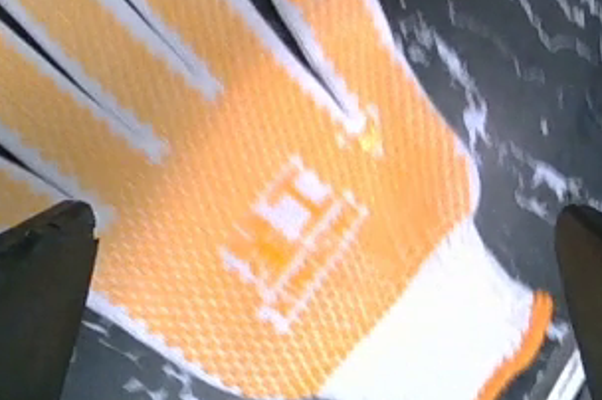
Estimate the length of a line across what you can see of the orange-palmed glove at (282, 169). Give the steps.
True span ~ 21.2 cm
Edges: (8, 13), (547, 320)
Span in the image = sqrt((547 - 8)**2 + (320 - 13)**2) = 620 px
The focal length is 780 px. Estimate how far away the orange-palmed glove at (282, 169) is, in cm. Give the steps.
Depth = focal length * true span / span in the image = 780 * 21.2 / 620 = 26.7 cm
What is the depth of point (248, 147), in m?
0.26
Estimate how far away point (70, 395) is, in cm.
23.6
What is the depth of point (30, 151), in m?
0.23
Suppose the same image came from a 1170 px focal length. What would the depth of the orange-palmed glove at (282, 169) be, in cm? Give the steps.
Depth = focal length * true span / span in the image = 1170 * 21.2 / 620 = 40.0 cm
